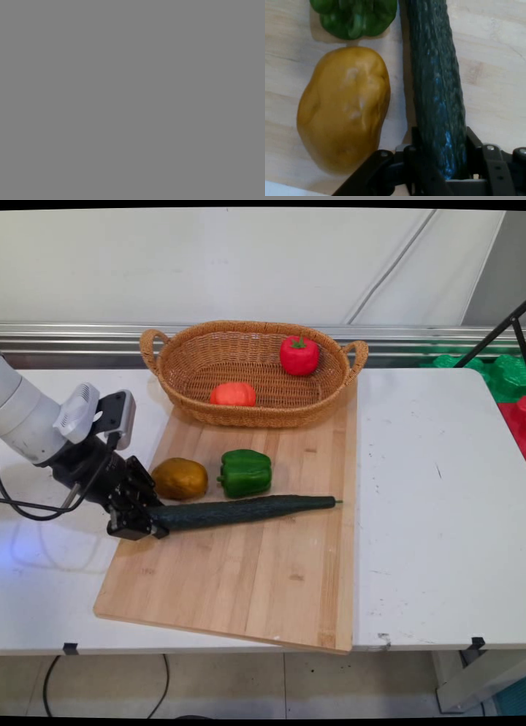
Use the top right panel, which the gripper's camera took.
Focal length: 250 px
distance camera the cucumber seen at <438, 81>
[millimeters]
154 mm
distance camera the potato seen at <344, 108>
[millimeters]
156 mm
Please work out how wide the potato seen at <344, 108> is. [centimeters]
5.9 cm
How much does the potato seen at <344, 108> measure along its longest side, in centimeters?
10.1 cm
